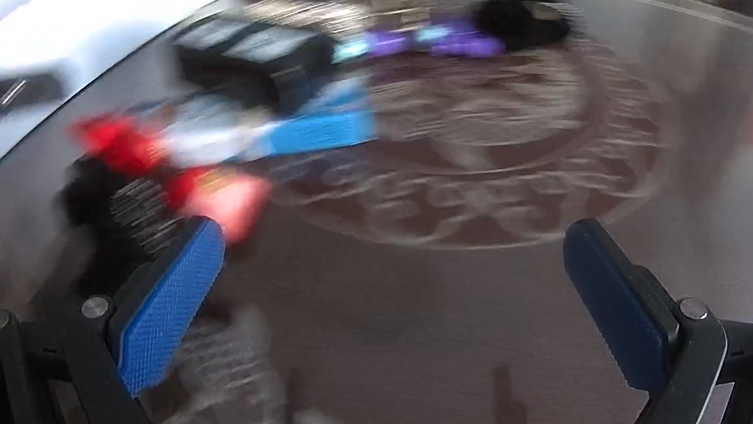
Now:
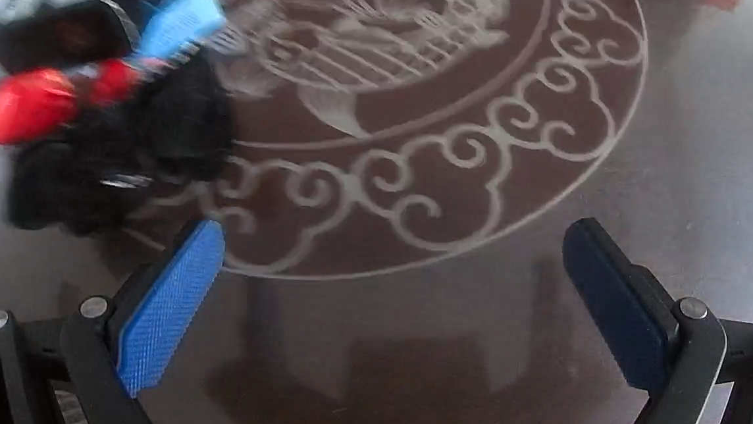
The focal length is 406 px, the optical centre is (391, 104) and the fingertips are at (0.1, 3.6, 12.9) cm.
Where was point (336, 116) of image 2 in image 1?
[462, 158]
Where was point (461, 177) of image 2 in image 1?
[543, 199]
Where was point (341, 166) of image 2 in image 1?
[467, 186]
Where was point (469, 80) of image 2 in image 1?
[550, 146]
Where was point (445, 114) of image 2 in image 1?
[534, 164]
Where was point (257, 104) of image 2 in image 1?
[407, 144]
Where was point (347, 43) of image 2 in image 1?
[468, 116]
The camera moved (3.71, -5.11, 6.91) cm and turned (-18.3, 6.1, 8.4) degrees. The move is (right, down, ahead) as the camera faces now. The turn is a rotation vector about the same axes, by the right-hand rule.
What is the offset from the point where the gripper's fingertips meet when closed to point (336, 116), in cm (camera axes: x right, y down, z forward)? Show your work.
Match in image 1: (462, 158)
Lens distortion: small
Without the rotation = (462, 158) rotated by (18.3, -6.1, -8.4) degrees = (416, 20)
Shift in y = 20 - 116 = -96 px
Pixels from centre = 20 - 104 = -84 px
Depth = (focal length · move down - pixels from centre · move ahead) / shift = (406 · (-5.11) - (-84) · 6.91) / (-96) = (-2074.66 - (-580.44)) / (-96) = -1494.22 / (-96) = 15.6 cm
Right of the camera = (x - centre x) · depth / focal length = (336 - 391) · 15.6 / 406 = -2.1 cm
Down from the camera = (y - centre y) · depth / focal length = (116 - 104) · 15.6 / 406 = 0.5 cm
Offset = (right, down, depth) - fingertips = (-2.1, 0.5, 15.6) - (0.1, 3.6, 12.9) = (-2.2, -3.1, 2.7) cm
Is that point where the fingertips would close? no
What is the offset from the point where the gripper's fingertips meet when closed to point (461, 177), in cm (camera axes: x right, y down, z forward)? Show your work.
Match in image 1: (543, 199)
Lens distortion: small
Without the rotation = (543, 199) rotated by (18.3, -6.1, -8.4) degrees = (496, 48)
Shift in y = 48 - 177 = -129 px
Pixels from centre = 48 - 104 = -56 px
Depth = (focal length · move down - pixels from centre · move ahead) / shift = (406 · (-5.11) - (-56) · 6.91) / (-129) = (-2074.66 - (-386.96)) / (-129) = -1687.7 / (-129) = 13.1 cm
Right of the camera = (x - centre x) · depth / focal length = (461 - 391) · 13.1 / 406 = 2.3 cm
Down from the camera = (y - centre y) · depth / focal length = (177 - 104) · 13.1 / 406 = 2.4 cm
Offset = (right, down, depth) - fingertips = (2.3, 2.4, 13.1) - (0.1, 3.6, 12.9) = (2.2, -1.2, 0.2) cm
Is that point where the fingertips would close? maybe
